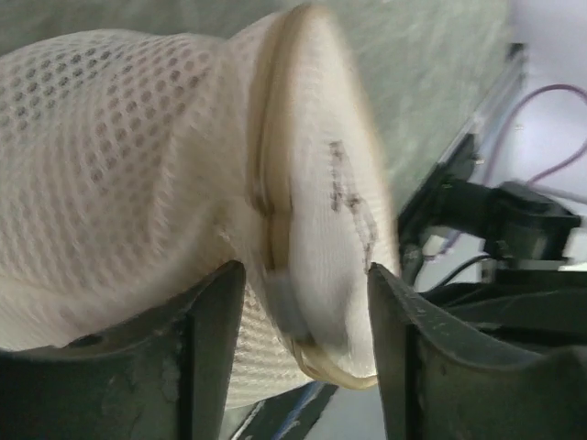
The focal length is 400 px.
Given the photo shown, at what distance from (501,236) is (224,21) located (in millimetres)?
344

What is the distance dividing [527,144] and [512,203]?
0.367 metres

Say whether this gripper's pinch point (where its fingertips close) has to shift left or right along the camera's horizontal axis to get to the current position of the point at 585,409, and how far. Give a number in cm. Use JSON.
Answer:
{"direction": "right", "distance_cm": 2.1}

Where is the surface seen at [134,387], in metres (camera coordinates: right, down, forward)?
(-0.026, 0.028, 0.067)

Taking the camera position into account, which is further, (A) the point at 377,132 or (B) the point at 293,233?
(A) the point at 377,132

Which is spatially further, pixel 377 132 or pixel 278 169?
pixel 377 132

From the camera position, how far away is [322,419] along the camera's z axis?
1.470 ft

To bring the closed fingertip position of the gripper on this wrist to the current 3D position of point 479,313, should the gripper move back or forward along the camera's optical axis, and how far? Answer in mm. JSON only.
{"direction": "forward", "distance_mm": 63}

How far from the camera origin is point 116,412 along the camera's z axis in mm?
62

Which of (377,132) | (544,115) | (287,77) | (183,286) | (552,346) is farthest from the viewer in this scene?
(544,115)

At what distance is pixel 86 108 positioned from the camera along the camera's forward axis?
139mm

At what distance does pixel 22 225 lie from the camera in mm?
136

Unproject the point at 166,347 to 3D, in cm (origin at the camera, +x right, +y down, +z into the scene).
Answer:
(-2.5, 2.6, 8.1)

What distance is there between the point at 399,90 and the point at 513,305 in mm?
230

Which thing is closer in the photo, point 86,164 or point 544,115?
point 86,164

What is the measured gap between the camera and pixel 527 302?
0.202 metres

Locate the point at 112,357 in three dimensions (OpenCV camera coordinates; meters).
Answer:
(-0.029, 0.022, 0.064)

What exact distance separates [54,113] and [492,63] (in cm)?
52.7

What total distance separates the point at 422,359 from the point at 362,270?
8.2 centimetres

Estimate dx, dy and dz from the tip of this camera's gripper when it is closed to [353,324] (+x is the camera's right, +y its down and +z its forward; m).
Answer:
(0.019, 0.021, 0.000)

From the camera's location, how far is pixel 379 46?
32.1 centimetres

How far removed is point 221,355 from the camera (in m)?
0.123

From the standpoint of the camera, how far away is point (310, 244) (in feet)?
0.413

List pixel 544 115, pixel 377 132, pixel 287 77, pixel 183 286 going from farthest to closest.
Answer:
pixel 544 115, pixel 377 132, pixel 183 286, pixel 287 77

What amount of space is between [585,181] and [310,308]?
2.434 ft

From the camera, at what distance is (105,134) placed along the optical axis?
13.5 cm

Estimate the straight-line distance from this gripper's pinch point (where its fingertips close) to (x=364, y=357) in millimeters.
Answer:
44
